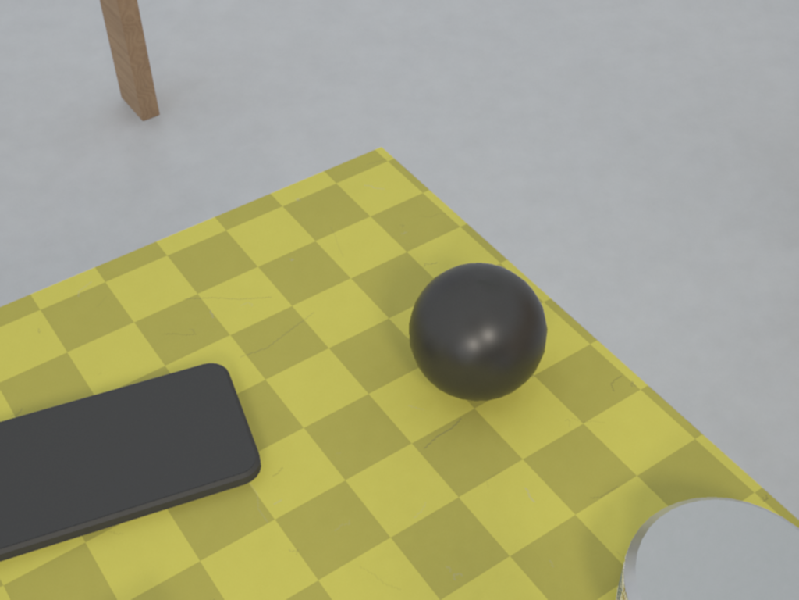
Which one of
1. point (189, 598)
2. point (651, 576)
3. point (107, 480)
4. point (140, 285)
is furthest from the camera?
point (140, 285)

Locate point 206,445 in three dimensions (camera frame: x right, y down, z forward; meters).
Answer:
(-0.091, 0.068, 0.513)

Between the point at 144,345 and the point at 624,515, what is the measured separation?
257 millimetres

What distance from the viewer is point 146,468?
0.504 m

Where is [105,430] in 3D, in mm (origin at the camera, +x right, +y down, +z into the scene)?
(-140, 62, 520)

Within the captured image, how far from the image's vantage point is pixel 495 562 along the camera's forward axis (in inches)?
18.78

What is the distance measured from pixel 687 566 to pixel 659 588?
0.052ft

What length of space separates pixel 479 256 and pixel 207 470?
203 millimetres

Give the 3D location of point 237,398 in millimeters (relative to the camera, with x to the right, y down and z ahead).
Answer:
(-79, 48, 535)

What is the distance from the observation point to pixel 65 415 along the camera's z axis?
0.527 metres

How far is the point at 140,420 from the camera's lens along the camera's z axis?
0.524m

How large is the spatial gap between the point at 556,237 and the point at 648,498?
1.312 m

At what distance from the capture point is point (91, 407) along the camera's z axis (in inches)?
20.89

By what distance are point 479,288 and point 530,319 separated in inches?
1.11

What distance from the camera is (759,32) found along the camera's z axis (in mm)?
2229

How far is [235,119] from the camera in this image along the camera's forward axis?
2.031 metres

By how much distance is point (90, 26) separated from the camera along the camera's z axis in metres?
2.268

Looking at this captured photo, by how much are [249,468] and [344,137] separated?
1533 millimetres

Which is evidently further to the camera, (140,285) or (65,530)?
(140,285)

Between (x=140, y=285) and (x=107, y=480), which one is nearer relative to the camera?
(x=107, y=480)

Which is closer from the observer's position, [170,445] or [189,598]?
[189,598]

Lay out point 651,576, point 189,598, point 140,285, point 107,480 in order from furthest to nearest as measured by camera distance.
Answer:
1. point 140,285
2. point 107,480
3. point 189,598
4. point 651,576

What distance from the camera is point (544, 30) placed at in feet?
7.351
